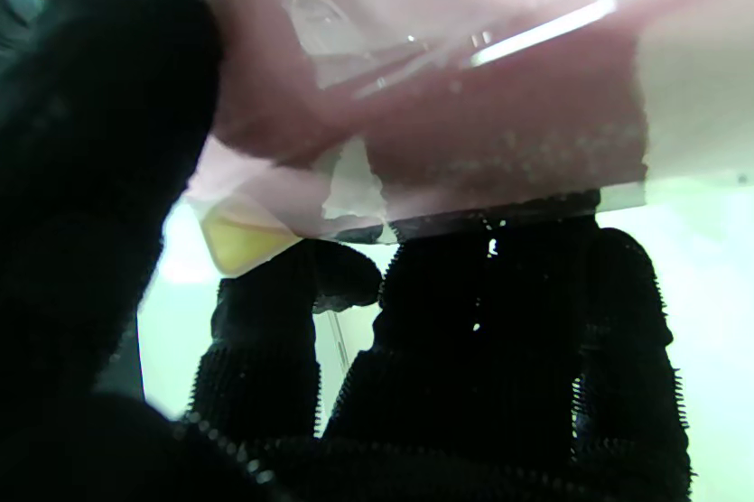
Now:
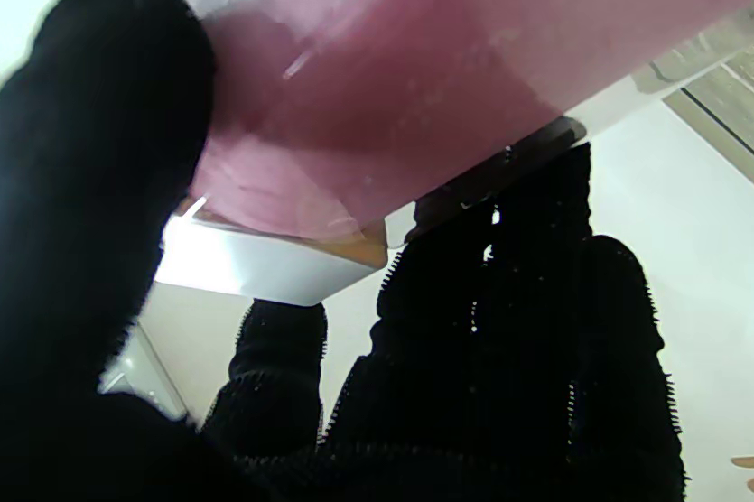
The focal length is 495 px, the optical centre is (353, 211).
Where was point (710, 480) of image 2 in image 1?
out of view
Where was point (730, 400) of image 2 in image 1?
out of view
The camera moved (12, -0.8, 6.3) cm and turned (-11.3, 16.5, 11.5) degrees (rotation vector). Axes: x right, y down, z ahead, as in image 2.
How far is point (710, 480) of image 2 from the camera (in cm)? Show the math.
Match in image 1: out of view, so can't triangulate
Depth ~ 41.6 cm
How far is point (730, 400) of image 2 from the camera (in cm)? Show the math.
Match in image 1: out of view, so can't triangulate
Depth ~ 41.1 cm
